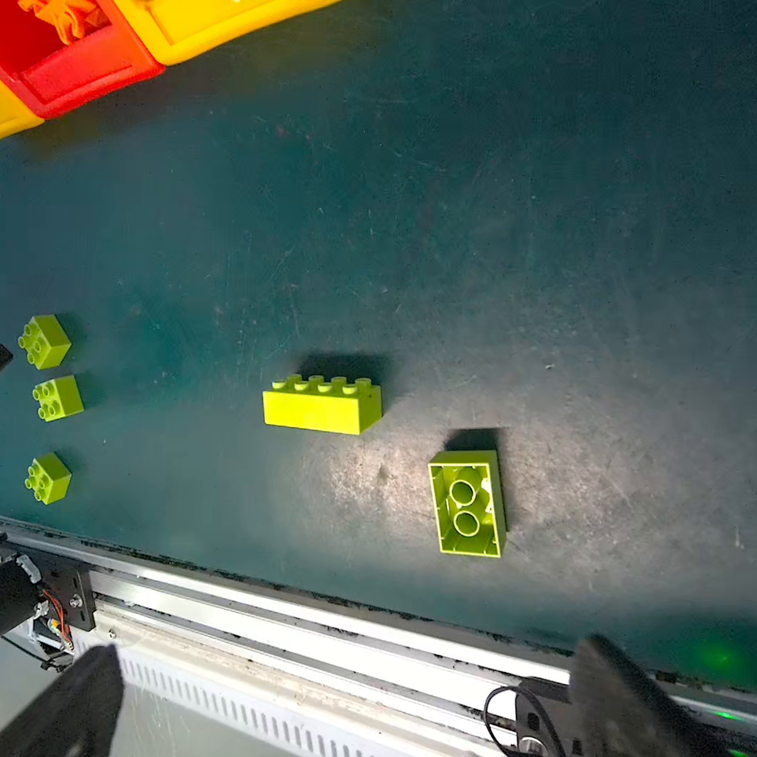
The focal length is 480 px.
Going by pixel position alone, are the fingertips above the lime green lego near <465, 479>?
No
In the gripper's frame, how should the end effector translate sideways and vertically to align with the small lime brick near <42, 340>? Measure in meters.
0.237 meters left, 0.057 meters down
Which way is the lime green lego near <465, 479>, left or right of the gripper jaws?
Right
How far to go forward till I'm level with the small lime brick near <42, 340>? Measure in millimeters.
About 323 millimeters
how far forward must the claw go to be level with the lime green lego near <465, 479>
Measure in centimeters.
About 13.9 centimeters
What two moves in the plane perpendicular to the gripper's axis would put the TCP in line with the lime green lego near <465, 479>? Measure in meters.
0.073 meters right, 0.059 meters down
